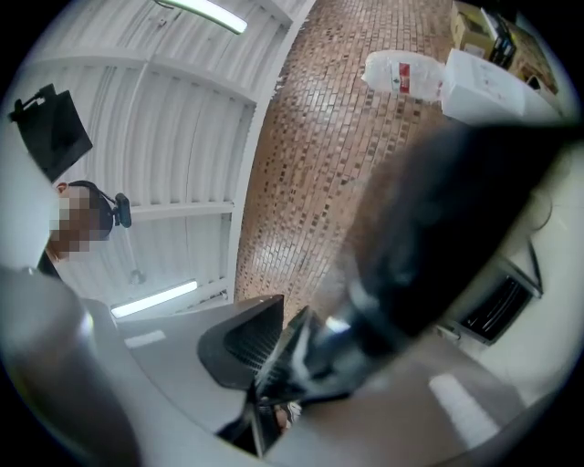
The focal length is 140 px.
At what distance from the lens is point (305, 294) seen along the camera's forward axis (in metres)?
1.327

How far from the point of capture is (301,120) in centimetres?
105.0

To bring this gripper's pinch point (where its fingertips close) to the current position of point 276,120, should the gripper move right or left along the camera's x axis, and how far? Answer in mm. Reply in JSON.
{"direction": "left", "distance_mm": 176}

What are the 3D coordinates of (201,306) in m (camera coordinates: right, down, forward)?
(-1.824, 1.496, 2.220)

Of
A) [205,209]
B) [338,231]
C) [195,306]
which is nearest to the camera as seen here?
[338,231]

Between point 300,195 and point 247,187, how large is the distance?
0.767m

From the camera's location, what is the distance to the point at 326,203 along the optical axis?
3.492 feet

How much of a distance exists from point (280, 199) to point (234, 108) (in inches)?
54.00

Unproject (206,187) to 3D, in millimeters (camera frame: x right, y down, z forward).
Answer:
(-1137, -561, 1587)

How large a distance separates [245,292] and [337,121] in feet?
7.903

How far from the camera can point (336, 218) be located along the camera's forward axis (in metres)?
1.035

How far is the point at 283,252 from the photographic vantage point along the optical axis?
140.3 centimetres

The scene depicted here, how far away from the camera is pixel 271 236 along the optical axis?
1.472 m

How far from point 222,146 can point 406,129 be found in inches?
74.86

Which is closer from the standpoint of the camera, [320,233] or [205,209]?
[320,233]

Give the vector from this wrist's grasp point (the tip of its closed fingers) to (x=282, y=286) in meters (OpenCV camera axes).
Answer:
(-0.122, 0.593, 1.395)

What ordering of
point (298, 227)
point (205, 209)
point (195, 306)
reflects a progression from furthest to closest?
point (195, 306), point (205, 209), point (298, 227)

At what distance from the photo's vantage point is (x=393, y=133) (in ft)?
2.249

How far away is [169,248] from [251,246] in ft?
3.772

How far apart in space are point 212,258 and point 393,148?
8.825 ft

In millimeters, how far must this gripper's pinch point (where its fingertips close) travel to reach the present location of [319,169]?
1105

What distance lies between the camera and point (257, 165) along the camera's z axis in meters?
1.435

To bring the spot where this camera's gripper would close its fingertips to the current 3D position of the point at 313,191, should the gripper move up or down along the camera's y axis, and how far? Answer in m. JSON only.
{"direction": "up", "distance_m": 0.378}

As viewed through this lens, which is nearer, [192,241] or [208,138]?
[208,138]

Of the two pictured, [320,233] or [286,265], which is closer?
[320,233]

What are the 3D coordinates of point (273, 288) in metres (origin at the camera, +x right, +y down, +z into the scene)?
(-0.249, 0.713, 1.596)

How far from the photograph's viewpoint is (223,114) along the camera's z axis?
4.150 feet
